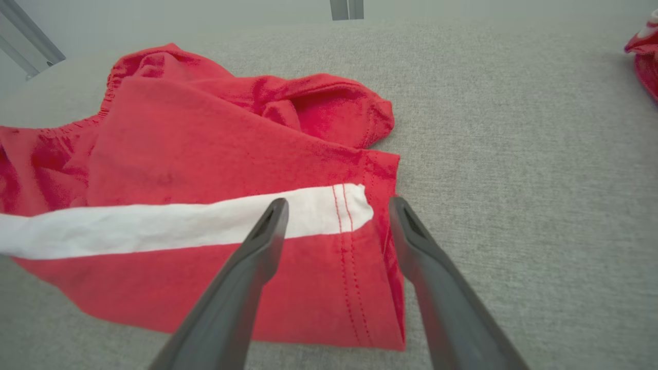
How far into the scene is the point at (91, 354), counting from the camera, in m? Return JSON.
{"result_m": 0.125}

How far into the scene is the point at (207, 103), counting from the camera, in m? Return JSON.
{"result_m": 0.132}

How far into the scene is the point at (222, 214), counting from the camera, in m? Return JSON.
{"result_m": 0.122}

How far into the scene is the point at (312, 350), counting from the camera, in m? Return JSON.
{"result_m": 0.110}

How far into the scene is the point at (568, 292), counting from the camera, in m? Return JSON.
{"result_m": 0.106}

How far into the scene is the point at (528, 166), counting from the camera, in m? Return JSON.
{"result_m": 0.142}

